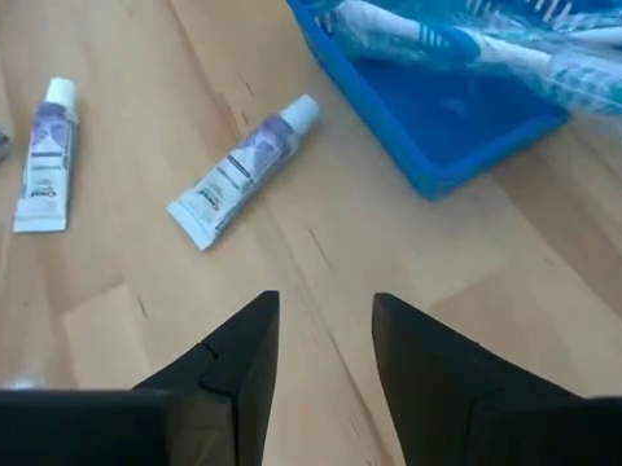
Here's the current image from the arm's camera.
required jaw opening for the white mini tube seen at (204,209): 0.025 metres
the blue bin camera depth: 0.230 metres
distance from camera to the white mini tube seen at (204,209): 0.232 metres
